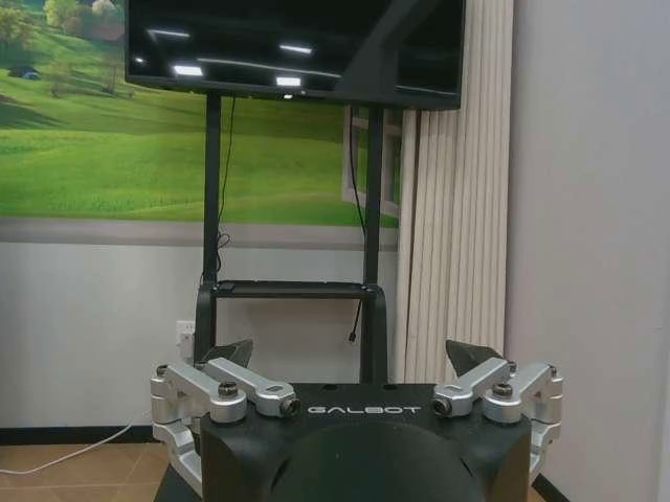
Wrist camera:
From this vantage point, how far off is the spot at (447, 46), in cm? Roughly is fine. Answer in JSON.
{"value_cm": 122}

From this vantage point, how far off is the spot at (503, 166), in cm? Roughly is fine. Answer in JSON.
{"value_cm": 136}

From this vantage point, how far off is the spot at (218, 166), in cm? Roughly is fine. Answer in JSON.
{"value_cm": 126}

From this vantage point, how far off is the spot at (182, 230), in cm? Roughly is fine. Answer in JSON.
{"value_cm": 139}

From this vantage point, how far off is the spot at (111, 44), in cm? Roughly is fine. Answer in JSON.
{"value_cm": 132}

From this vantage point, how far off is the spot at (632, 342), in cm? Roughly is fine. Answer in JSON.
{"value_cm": 94}

